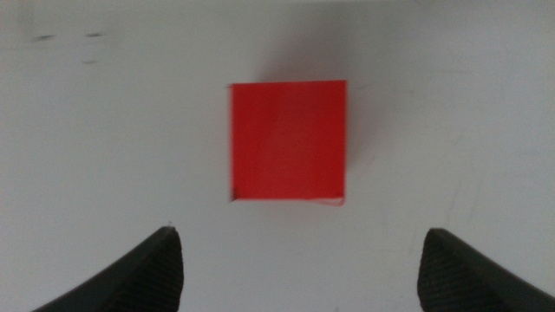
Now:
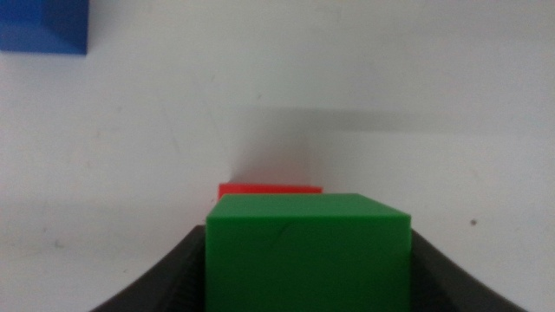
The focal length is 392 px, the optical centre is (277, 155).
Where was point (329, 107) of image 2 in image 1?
out of view
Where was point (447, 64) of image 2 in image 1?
out of view
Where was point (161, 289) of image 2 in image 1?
on the gripper
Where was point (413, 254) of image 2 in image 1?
on the gripper
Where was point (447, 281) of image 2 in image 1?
on the gripper
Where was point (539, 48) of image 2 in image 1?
out of view
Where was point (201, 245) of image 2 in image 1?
on the gripper
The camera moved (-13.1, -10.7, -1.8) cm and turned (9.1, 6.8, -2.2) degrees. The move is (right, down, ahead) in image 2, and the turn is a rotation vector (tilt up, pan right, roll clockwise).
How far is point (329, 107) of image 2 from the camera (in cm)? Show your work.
Same point in image 1: out of view, so can't triangulate
Depth ≈ 24.0 cm
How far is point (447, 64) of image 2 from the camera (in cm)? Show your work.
Same point in image 1: out of view, so can't triangulate
Depth ≈ 24.5 cm
